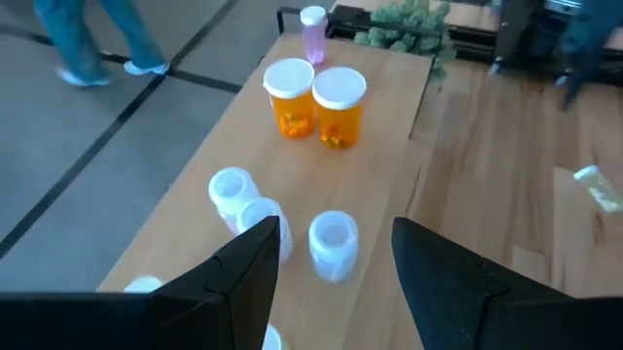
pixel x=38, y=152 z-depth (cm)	168.4
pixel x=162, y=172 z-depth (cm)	155.8
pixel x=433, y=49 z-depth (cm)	44.6
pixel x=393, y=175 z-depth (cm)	29.1
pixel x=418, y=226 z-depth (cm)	9.7
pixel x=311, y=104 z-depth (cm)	29.8
